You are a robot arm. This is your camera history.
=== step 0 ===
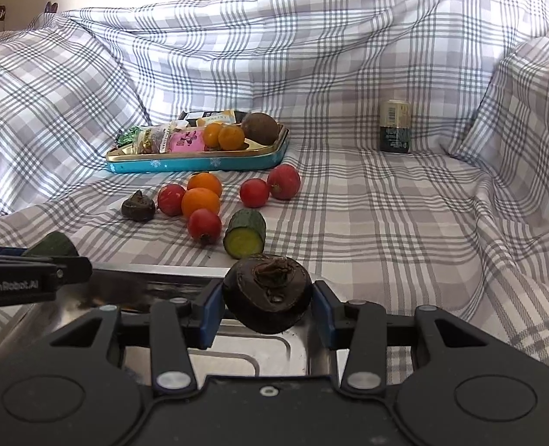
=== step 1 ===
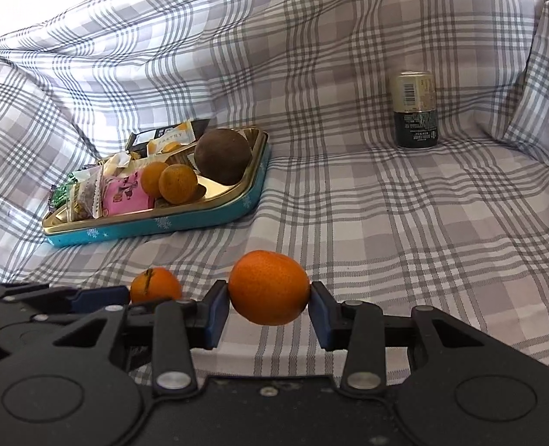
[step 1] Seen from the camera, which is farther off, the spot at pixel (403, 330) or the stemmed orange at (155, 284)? the stemmed orange at (155, 284)
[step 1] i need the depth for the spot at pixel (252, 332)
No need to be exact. approx. 20 cm
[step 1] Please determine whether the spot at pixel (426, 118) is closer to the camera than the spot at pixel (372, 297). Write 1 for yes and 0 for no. 0
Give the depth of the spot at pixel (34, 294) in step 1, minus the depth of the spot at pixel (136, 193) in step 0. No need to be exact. -19 cm
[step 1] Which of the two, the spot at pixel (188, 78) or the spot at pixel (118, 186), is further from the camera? the spot at pixel (188, 78)
